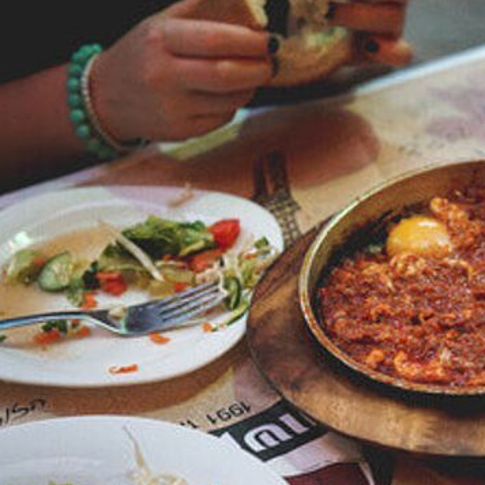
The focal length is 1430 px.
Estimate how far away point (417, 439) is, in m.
0.706
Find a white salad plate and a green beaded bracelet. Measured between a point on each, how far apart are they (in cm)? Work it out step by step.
White salad plate: pixel (101, 343), depth ≈ 80.5 cm
Green beaded bracelet: pixel (86, 106), depth ≈ 95.0 cm
Offset across the image ≈ 15.8 cm
Depth offset = 95.0 - 80.5 = 14.5 cm
Total distance = √(offset across the image² + depth offset²) = √(15.8² + 14.5²) = 21.4 cm
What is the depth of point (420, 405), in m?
0.720
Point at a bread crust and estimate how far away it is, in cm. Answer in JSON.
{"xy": [294, 47], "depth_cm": 92.0}
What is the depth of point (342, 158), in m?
0.959
